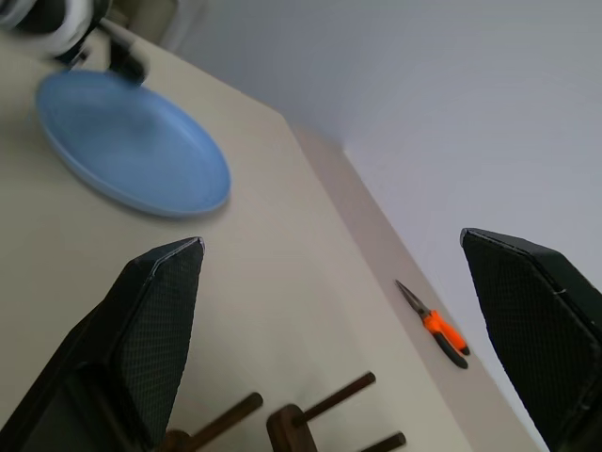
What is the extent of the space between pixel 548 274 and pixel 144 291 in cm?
7.5

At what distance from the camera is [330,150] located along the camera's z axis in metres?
0.849

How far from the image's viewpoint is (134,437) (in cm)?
6.5

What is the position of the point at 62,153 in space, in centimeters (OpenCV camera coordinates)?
(-18.2, -5.7, 28.6)

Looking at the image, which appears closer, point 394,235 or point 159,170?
point 159,170

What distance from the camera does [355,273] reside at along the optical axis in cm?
51.5

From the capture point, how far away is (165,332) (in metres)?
0.074

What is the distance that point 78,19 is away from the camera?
24.4 centimetres

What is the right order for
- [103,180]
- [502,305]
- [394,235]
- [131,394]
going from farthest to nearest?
[394,235] → [103,180] → [502,305] → [131,394]

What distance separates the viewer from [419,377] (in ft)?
1.462

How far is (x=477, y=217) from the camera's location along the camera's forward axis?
637 mm

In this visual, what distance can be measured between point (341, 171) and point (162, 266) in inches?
29.67

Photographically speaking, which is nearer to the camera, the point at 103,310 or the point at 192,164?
the point at 103,310

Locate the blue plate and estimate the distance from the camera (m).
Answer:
(132, 140), 0.369 m

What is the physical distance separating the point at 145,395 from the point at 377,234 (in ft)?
2.119

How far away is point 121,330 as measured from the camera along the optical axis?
0.198 ft

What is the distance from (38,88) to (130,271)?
34.7 centimetres

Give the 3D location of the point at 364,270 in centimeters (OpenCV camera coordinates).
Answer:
(9.9, 6.4, 54.1)
